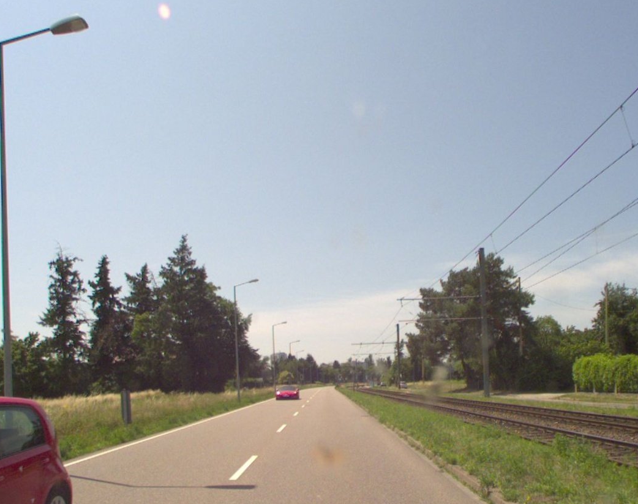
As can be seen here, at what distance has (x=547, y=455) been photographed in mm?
8642

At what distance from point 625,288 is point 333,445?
58.5 metres

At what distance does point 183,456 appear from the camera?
12046mm

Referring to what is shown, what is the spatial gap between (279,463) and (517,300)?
50.8m

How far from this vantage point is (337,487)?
8.17m

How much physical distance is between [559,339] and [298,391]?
27081mm

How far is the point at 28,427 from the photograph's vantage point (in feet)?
17.8

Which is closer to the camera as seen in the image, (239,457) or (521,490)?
(521,490)

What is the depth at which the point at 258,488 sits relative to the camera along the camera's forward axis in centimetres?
816

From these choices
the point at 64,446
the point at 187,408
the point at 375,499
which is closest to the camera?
the point at 64,446

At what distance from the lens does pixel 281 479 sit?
29.4 ft

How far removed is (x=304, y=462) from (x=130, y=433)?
7.27m

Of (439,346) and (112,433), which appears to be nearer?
(112,433)

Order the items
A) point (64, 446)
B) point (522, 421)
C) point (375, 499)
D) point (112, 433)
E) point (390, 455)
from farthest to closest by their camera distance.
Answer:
point (522, 421) → point (112, 433) → point (390, 455) → point (375, 499) → point (64, 446)

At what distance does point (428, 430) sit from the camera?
13.5m

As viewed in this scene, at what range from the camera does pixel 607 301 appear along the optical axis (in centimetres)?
6147

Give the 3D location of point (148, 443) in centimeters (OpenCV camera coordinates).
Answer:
(-452, 495, 1505)

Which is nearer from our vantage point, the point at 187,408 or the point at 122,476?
the point at 122,476

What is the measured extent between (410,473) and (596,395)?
3743 centimetres

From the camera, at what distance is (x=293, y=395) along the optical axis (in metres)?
50.1

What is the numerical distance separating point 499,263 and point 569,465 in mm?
54074

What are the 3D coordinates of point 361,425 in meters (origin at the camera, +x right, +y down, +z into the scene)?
(1.47, 5.87, 19.78)

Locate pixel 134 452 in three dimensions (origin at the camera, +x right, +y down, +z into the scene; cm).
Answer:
(-421, 446, 1287)
